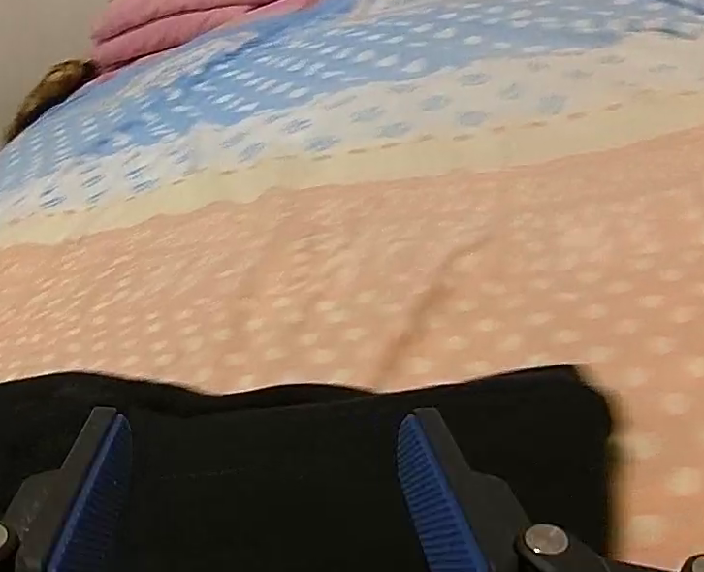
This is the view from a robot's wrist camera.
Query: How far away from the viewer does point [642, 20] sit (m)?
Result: The estimated depth of point [642, 20] from the camera is 0.541 meters.
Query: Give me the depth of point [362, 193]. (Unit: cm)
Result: Point [362, 193] lies at roughly 41.5 centimeters from the camera.
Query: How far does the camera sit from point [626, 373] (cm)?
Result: The z-distance from the camera to point [626, 373] is 19.9 centimeters.
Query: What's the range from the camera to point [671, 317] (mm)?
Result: The z-distance from the camera to point [671, 317] is 212 millimeters.
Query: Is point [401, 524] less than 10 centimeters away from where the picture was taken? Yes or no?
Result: no
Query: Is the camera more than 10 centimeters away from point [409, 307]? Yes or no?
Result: yes
